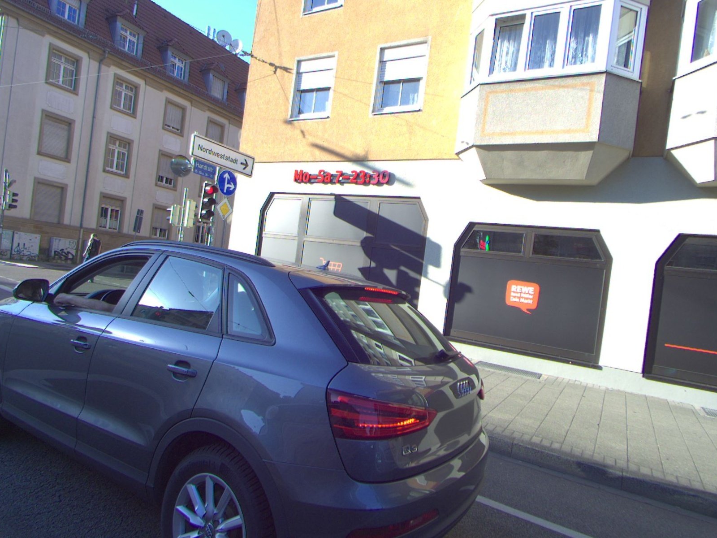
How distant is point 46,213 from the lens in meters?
23.5

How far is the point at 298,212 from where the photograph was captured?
38.4 feet

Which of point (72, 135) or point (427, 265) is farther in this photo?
point (72, 135)

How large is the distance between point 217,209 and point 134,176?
20152 mm

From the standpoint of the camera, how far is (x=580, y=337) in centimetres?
830

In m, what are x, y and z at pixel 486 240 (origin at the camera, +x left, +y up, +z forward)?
(-3.87, 0.82, 13.38)

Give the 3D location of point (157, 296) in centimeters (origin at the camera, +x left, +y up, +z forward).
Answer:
(122, -16, 267)

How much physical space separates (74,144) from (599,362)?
2688 centimetres

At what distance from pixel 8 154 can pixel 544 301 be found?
25256mm

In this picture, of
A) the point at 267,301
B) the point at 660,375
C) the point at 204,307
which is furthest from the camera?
the point at 660,375

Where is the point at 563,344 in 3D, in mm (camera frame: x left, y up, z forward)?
(-3911, -1385, 8436)

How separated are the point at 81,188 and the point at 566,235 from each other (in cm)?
2541

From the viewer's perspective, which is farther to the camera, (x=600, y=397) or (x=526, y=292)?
(x=526, y=292)

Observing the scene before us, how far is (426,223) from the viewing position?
9899 mm

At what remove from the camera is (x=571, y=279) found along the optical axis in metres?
8.45

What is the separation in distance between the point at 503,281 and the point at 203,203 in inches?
1061

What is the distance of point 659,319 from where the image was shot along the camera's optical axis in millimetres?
7721

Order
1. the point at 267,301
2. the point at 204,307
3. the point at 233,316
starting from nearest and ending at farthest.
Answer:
the point at 267,301 < the point at 204,307 < the point at 233,316

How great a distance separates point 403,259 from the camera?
10148 mm

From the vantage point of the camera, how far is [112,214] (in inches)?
1053

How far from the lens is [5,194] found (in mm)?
20227

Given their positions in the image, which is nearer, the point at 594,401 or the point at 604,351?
the point at 594,401

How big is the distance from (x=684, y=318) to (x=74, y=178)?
27.6 metres
